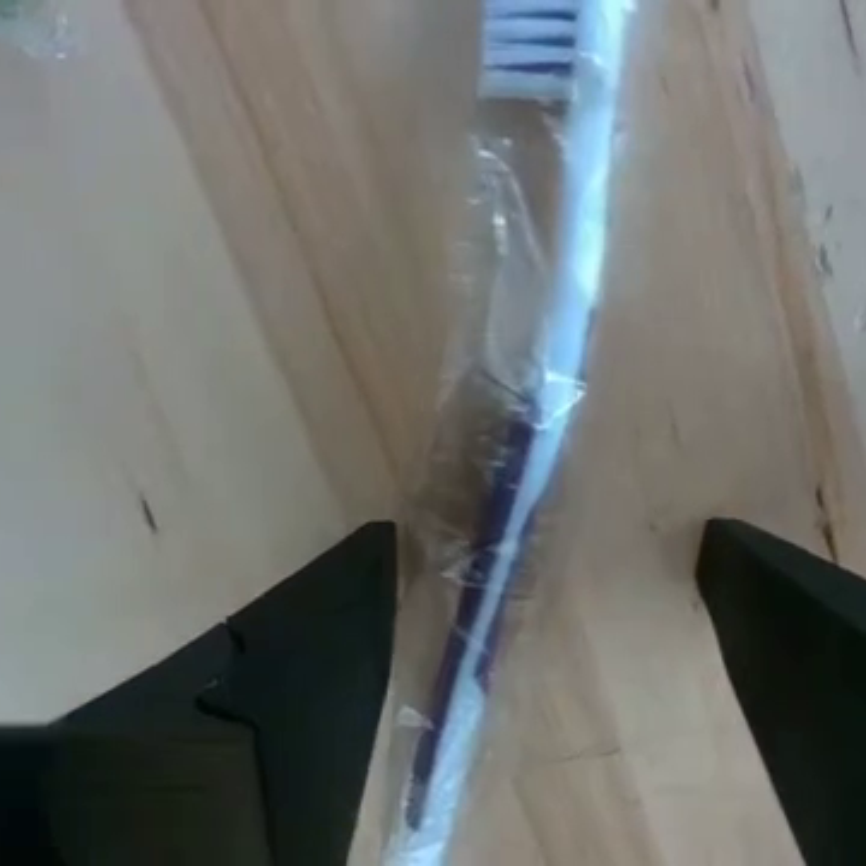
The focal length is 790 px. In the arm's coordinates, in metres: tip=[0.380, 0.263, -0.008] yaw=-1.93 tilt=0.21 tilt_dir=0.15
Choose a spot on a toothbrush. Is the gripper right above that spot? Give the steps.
Toothbrush: at (552, 68)
Where the gripper would land: (571, 558)
Gap right in the picture ~ -0.003 m
Gap up in the picture ~ 0.063 m
Picture right, in the arm's axes = (cos(yaw), sin(yaw)) = (cos(-1.93), sin(-1.93)) = (-0.352, -0.936)
Picture up, in the arm's axes = (-sin(yaw), cos(yaw)) = (0.936, -0.352)
Move = gap right * picture right + gap up * picture up = -0.003 * (-0.352, -0.936) + 0.063 * (0.936, -0.352) = (0.060, -0.019) m
Target = tip + move = (0.380, 0.263) + (0.060, -0.019) = (0.440, 0.244) m
Distance to move = sqrt(0.060**2 + (-0.019)**2) = 0.063 m
Lined up (within 0.02 m)? 0.063 >= 0.02, so no
